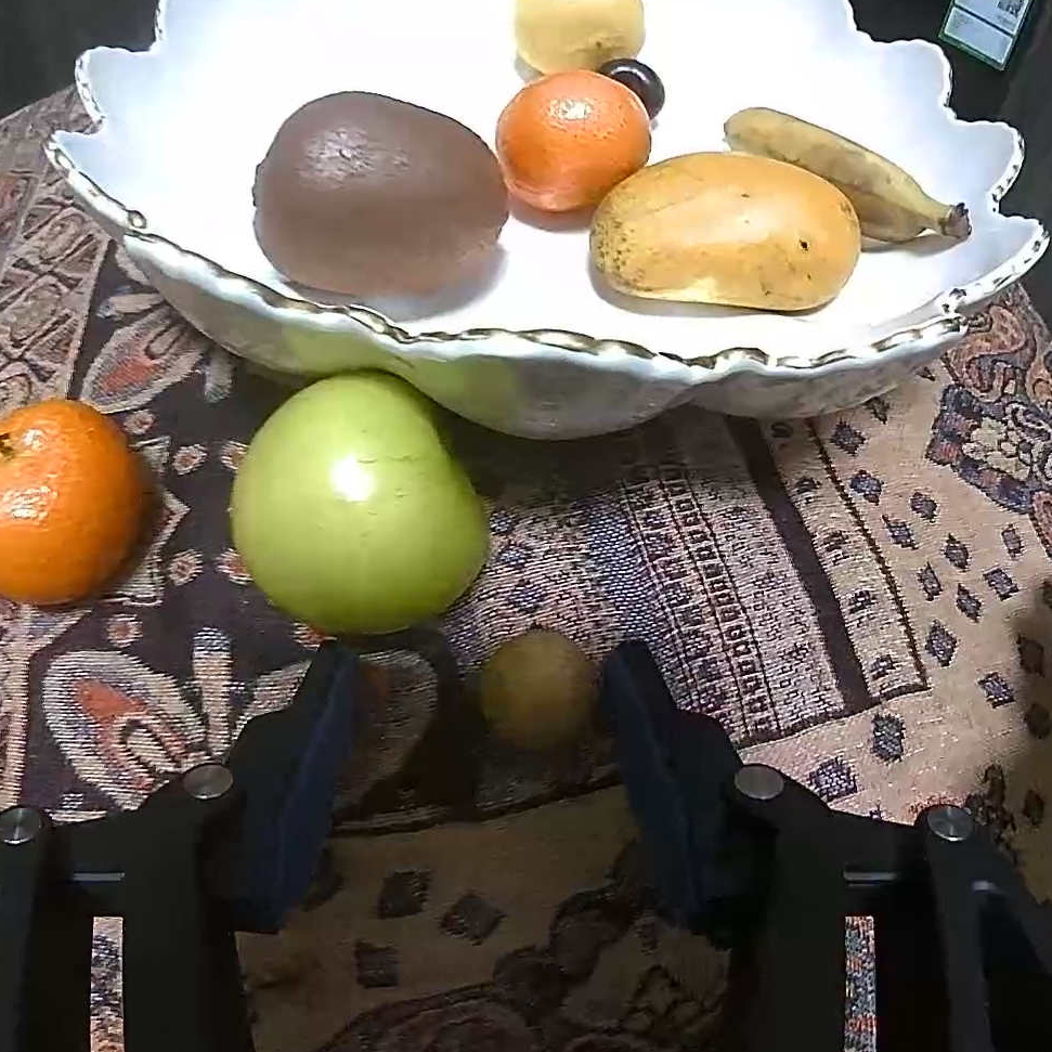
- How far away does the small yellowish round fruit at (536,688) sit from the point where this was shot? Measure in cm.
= 11.2
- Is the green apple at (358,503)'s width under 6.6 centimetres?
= yes
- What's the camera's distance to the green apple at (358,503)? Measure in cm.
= 10.6
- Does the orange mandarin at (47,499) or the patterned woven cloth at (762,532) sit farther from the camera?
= patterned woven cloth
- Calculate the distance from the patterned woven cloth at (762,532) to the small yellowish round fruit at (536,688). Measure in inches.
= 2.7
